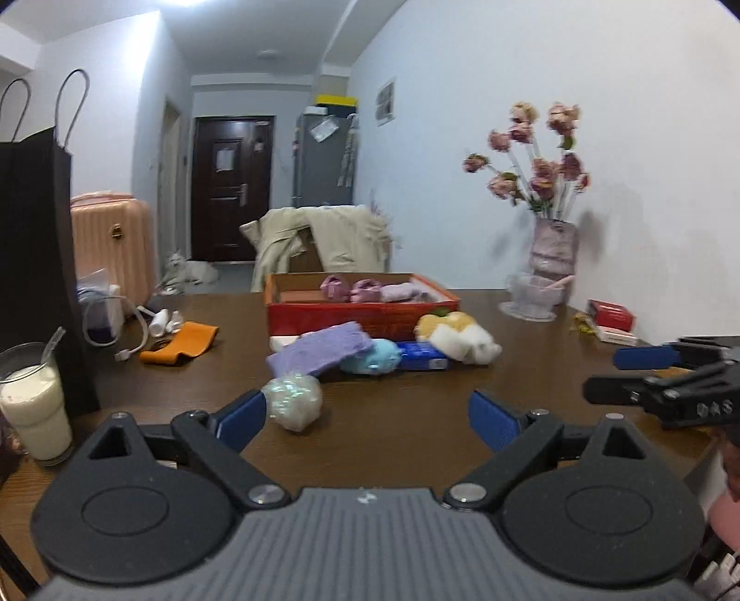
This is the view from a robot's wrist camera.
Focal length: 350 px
depth to the pale wrapped soft ball near 294,401: 33.3 centimetres
sensor-to-spot at 451,285 distance: 160.8 centimetres
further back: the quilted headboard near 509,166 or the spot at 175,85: not in this picture
pixel of the purple cloth: 319,354
brown table visible: true
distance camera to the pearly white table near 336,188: pearly white table not visible
